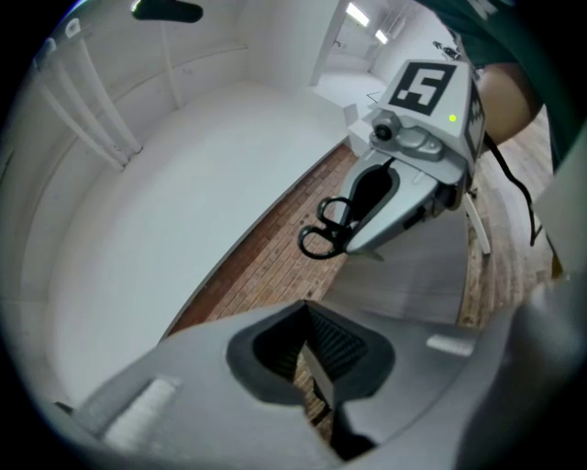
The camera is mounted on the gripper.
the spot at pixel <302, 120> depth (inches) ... 49.1
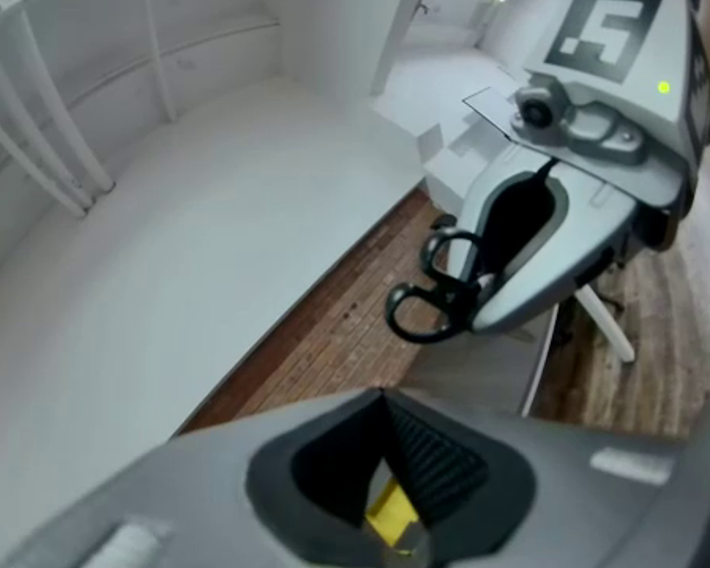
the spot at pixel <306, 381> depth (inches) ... 46.8
